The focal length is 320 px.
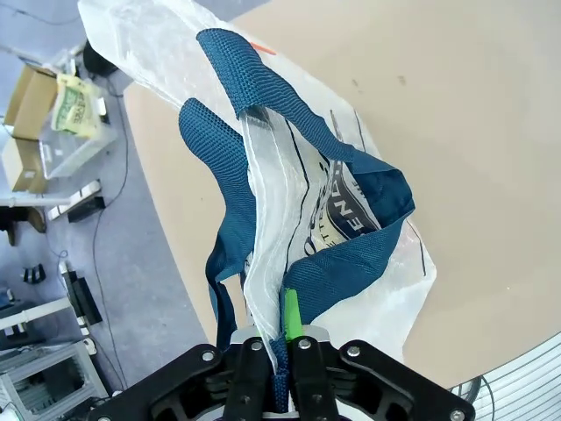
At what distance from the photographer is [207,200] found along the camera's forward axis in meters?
0.41

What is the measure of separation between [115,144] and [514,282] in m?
1.81

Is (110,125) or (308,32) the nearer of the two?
(308,32)

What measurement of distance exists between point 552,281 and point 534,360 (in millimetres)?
199

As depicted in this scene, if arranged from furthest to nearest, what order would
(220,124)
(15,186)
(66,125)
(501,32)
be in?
(15,186) → (66,125) → (501,32) → (220,124)

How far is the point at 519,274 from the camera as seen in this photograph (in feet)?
1.08

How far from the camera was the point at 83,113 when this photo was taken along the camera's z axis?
131.2cm

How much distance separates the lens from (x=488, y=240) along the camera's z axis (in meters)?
0.34

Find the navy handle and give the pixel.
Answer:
[351,263]

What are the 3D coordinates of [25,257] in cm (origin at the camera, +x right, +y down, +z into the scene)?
(-204.6, 23.8, 187.9)

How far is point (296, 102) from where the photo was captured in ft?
0.38

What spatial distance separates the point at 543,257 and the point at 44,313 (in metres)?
2.30

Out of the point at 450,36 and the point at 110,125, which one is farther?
the point at 110,125

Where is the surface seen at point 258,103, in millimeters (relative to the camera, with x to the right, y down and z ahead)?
(-10, -43, 105)

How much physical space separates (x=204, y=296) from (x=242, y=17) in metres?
0.40

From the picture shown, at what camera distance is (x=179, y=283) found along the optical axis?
4.945ft

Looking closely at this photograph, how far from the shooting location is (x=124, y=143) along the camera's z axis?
4.996ft

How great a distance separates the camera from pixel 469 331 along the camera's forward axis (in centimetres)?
35.1
